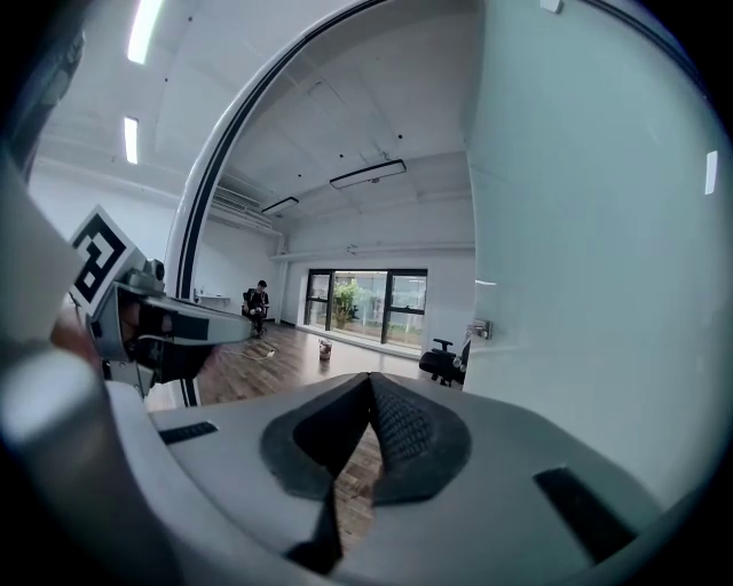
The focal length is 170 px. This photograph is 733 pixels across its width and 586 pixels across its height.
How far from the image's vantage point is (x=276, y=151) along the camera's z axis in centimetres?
227.9

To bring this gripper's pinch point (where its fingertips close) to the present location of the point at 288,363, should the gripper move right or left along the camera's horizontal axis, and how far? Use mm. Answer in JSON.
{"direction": "left", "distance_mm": 1196}

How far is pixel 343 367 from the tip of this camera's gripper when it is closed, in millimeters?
2671

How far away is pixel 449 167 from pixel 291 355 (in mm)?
4071

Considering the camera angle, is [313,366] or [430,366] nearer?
[430,366]

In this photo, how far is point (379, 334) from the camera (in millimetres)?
3855

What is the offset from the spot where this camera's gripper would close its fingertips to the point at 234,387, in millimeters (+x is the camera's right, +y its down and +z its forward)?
(-1439, 1033, 1338)

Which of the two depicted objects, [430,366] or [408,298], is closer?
[430,366]

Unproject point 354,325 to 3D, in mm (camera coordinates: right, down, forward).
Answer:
(-333, 948, 4203)

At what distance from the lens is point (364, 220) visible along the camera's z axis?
3.877 meters

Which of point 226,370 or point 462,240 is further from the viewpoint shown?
point 462,240

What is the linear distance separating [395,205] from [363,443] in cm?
386.9

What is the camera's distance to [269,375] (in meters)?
1.878

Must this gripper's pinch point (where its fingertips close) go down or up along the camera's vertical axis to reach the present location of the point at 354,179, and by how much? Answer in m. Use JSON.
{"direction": "up", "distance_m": 1.654}

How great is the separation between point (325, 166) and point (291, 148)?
67.4 centimetres

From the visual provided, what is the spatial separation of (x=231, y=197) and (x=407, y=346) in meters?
5.367

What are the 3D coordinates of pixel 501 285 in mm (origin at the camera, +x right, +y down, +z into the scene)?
(497, -6, 555)

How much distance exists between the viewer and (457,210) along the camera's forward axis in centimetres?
289.6

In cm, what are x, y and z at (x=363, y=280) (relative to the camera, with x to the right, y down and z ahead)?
(-10.5, -15.2, 416.7)

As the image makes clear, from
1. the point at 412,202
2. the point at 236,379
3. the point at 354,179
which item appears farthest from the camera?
the point at 412,202

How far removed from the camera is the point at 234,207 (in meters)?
3.396

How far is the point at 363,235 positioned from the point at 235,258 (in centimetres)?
350.9

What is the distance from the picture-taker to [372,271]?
4051 mm

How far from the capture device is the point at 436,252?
309.5 cm

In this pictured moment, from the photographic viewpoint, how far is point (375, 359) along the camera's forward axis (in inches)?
116.21

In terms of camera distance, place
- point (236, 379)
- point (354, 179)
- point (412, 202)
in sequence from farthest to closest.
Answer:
point (412, 202) → point (354, 179) → point (236, 379)

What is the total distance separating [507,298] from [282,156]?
3576 mm
